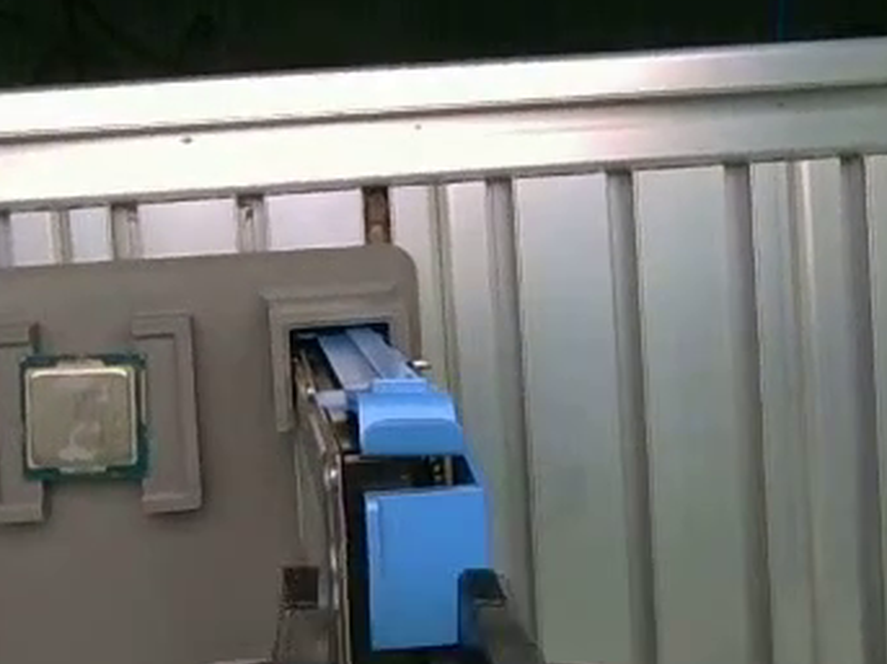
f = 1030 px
1. If I'm looking through this camera, how far away is the item at (396,453)?
17.2 cm.
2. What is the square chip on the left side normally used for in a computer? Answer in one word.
Processing
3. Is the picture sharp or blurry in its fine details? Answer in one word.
Blurry
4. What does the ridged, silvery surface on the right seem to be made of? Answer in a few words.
Metal, probably aluminium
5. What would you say the width of the processor chip at (84,419) is?
3.5 cm.
